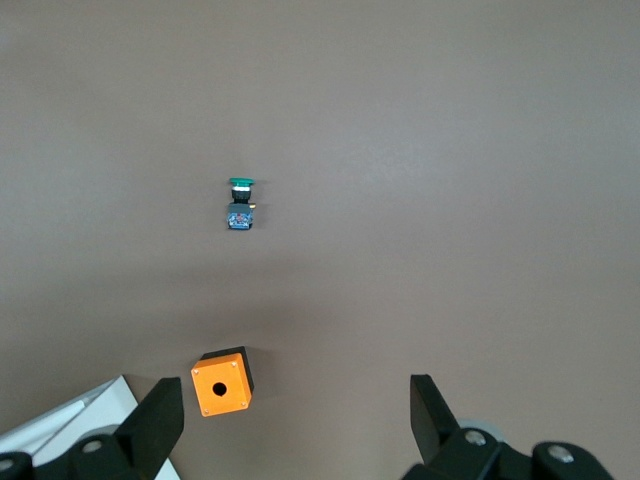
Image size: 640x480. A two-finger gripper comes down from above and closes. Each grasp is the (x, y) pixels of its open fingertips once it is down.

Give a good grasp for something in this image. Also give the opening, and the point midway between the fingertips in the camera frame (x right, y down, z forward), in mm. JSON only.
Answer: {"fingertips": [[224, 215], [260, 216]], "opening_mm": 57, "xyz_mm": [-126, -41, 614]}

